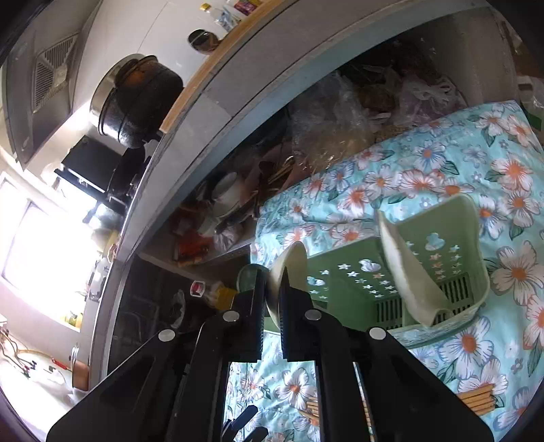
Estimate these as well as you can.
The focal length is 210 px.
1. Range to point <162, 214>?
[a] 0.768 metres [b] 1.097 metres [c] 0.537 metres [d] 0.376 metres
[c] 0.537 metres
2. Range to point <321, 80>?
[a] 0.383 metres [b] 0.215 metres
[a] 0.383 metres
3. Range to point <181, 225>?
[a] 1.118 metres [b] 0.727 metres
[a] 1.118 metres
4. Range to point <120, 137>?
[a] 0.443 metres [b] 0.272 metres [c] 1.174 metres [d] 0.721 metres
[a] 0.443 metres
